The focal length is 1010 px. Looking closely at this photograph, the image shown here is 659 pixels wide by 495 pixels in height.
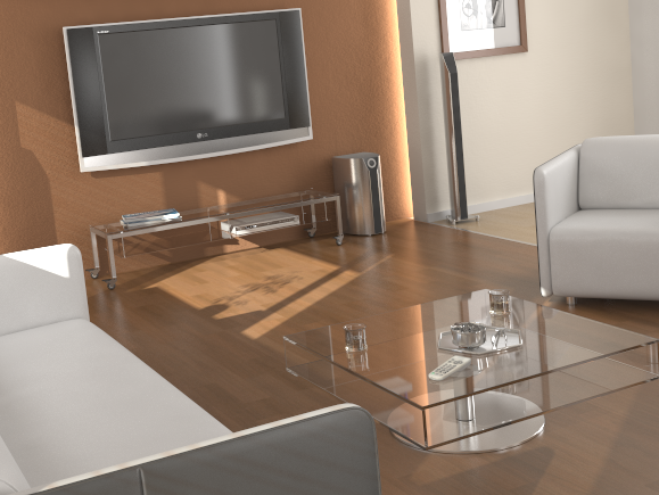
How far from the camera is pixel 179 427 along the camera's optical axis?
2.64m

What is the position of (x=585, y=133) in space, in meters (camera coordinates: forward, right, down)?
(7.69, 1.94, -0.87)

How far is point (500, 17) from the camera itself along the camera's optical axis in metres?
7.17

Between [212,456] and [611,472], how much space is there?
5.46 feet

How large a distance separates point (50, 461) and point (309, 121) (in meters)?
4.47

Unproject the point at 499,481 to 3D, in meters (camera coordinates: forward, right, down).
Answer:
(3.06, 0.50, 0.69)

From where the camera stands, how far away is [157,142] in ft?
20.6

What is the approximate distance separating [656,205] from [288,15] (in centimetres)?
277

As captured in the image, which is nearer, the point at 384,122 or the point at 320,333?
the point at 320,333

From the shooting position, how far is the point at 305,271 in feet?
19.5

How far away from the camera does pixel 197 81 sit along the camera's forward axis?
6331 millimetres

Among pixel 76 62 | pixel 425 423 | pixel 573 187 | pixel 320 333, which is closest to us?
pixel 425 423

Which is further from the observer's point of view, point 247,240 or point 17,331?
point 247,240

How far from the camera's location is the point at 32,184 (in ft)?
19.8

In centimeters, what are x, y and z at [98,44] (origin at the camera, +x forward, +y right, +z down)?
(600, -140, -122)

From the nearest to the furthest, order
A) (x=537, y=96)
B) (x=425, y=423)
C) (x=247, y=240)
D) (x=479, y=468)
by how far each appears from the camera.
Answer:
(x=425, y=423) → (x=479, y=468) → (x=247, y=240) → (x=537, y=96)

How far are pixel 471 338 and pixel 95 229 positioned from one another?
11.2ft

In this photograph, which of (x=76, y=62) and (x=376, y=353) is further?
(x=76, y=62)

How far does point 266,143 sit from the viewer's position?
21.8 feet

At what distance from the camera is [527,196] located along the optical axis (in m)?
7.48

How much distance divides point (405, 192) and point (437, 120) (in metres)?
0.59

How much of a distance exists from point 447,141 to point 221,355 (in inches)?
118

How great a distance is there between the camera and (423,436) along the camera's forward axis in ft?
9.49
